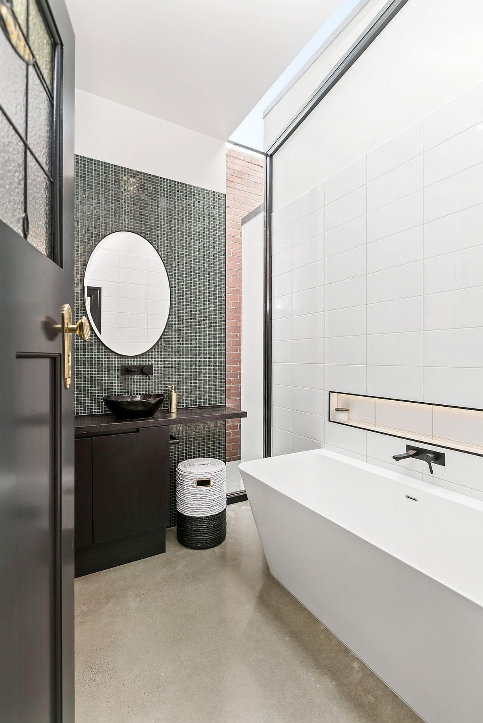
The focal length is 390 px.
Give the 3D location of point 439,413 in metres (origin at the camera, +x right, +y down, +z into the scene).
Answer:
(1.08, 0.29, 2.11)

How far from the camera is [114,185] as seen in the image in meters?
2.96

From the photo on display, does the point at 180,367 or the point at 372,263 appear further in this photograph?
the point at 180,367

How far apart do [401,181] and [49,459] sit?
2335 mm

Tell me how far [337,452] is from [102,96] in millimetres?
3168

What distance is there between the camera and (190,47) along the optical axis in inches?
96.9

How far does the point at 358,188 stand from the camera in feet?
8.37

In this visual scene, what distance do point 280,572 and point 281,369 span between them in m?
1.65

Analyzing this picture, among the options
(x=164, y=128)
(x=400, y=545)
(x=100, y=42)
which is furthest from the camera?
(x=164, y=128)

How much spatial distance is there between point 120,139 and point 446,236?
2.47 meters

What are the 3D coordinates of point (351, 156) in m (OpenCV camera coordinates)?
(0.75, -1.39, 2.62)

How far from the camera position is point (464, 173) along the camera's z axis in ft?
6.29

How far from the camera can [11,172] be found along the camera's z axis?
0.61 metres

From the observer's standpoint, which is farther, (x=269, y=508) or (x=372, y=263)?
(x=372, y=263)

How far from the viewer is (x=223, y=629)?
194 cm

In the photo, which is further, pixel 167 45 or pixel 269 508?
pixel 167 45

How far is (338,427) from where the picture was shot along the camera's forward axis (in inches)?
109

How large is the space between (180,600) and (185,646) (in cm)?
35

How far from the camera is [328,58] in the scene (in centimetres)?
280

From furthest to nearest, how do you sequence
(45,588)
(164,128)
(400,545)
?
(164,128) > (400,545) > (45,588)

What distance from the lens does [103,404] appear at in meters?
2.91

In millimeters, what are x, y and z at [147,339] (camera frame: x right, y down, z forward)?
(-751, -174, 3092)

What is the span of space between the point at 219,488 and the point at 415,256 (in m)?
2.00
